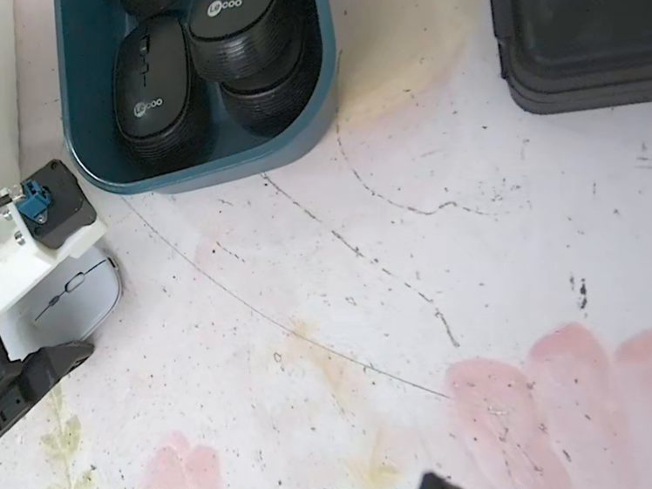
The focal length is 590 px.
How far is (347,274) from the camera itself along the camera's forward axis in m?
0.35

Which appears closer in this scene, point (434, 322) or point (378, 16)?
point (434, 322)

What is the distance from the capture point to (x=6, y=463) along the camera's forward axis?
38.0cm

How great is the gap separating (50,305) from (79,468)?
10.2 cm

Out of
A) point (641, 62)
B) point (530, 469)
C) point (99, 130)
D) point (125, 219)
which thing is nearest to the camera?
point (641, 62)

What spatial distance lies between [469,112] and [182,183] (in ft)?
0.51

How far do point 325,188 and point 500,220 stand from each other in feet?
0.28

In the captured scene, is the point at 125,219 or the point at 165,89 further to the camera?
the point at 125,219

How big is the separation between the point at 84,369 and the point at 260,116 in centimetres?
19.5

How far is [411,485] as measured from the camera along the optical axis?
330 millimetres

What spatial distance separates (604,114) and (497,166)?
4.9cm

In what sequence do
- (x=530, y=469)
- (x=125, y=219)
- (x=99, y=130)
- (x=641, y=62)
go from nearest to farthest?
(x=641, y=62) → (x=530, y=469) → (x=99, y=130) → (x=125, y=219)

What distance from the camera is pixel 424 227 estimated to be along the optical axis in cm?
34.3

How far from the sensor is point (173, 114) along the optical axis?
0.34 metres

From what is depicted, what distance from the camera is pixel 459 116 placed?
0.34m

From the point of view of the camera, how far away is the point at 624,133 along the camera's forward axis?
1.081 ft

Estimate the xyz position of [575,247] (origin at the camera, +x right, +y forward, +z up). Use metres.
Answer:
(0.107, 0.328, 0.001)

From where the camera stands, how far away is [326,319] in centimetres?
34.7

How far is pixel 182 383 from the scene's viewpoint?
0.36m

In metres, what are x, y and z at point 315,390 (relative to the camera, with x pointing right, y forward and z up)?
(-0.010, 0.344, -0.073)

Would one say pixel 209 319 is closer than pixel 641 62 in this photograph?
No

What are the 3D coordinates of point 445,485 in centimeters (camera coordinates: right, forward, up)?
(1.6, 10.3, -3.4)

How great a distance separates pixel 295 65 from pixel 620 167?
157mm
